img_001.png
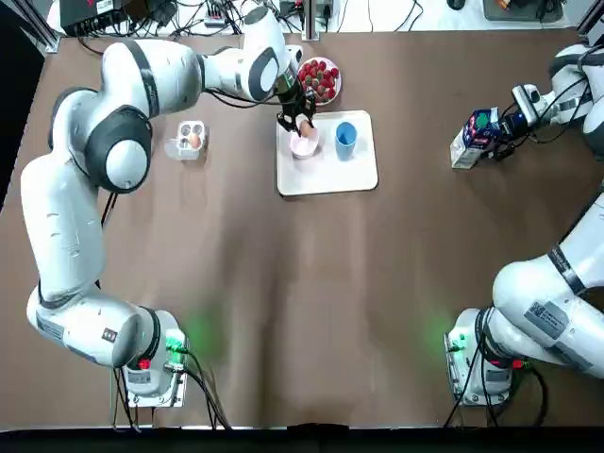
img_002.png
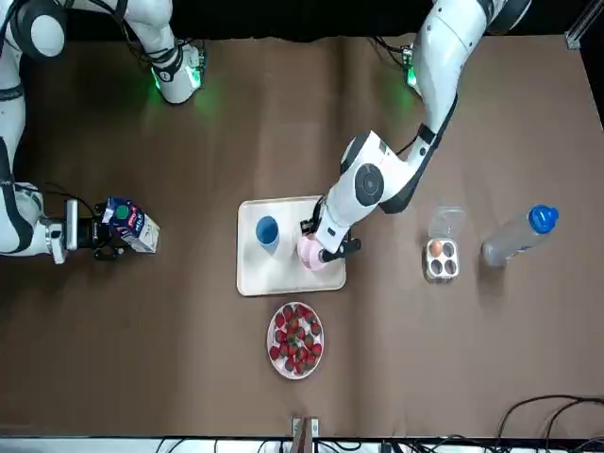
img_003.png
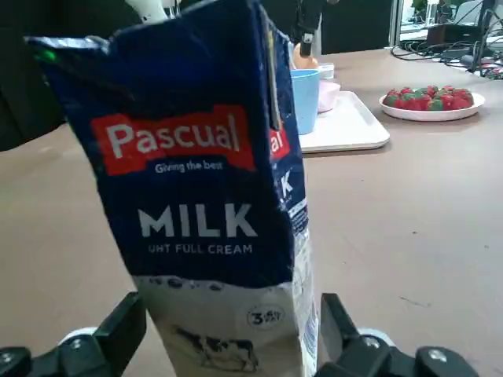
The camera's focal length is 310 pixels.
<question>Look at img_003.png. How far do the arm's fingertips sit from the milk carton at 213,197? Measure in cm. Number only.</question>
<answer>7.6</answer>
